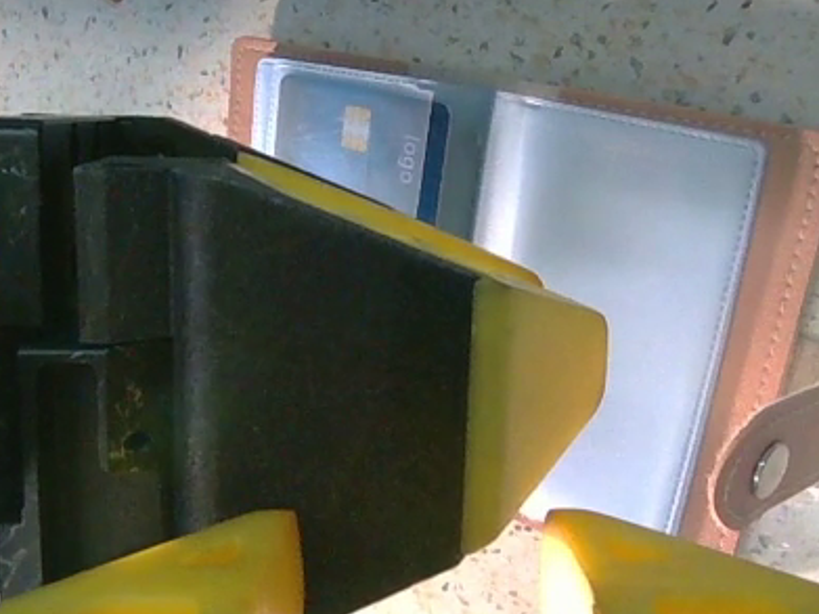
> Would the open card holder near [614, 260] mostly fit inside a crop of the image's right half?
Yes
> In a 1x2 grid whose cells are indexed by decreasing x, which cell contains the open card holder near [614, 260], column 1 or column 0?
Column 0
